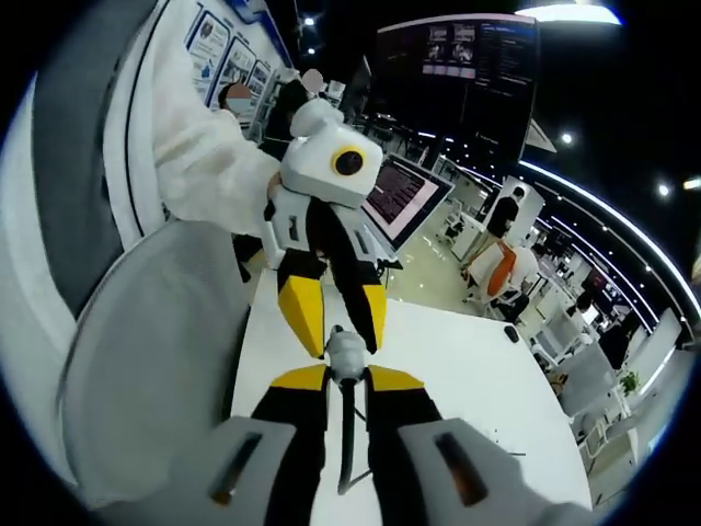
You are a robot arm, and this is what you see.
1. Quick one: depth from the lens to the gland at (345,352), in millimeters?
approx. 122 mm
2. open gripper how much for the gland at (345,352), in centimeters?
approx. 2.2 cm
